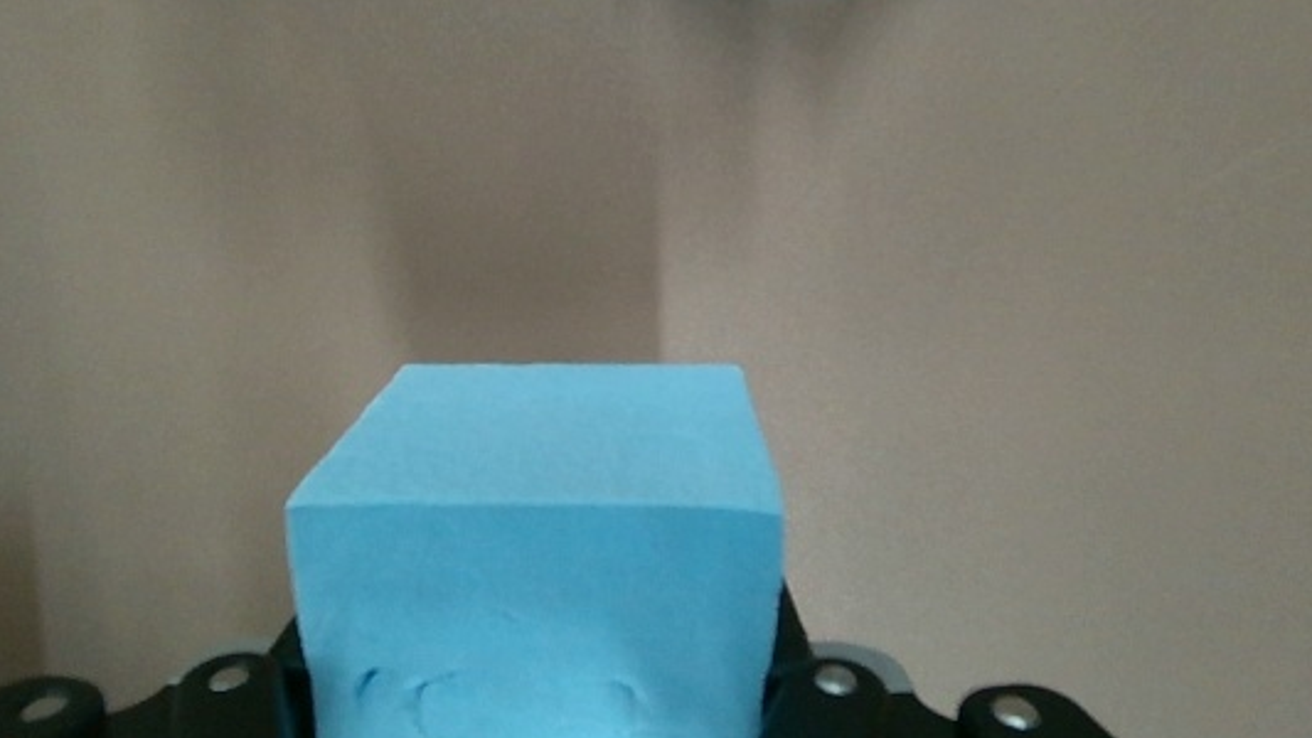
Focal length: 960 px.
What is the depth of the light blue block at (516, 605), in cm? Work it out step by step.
Real size: about 5.9 cm
Endpoints: (296, 605), (776, 605)
Size in pixels = 776 - 296 = 480 px
Distance = focal length * real size / size in pixels = 960 * 5.9 / 480 = 11.8 cm
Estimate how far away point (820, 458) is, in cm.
25.0
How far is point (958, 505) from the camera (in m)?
0.252
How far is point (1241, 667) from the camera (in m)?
0.260
